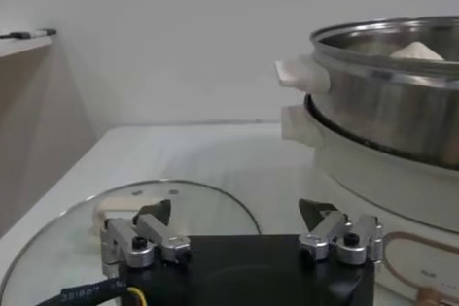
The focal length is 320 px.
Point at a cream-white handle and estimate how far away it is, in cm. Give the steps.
Position in the image: (300, 74)
Edges: (277, 74), (329, 74)
Size in the image = 329 - 277 = 52 px
Physical size ≈ 4.8 cm
Distance from the camera = focal length × physical size / size in the image = 320 × 4.8 / 52 = 29.5 cm
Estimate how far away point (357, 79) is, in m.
0.253
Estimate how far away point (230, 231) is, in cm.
38.6
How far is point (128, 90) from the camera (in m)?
0.702
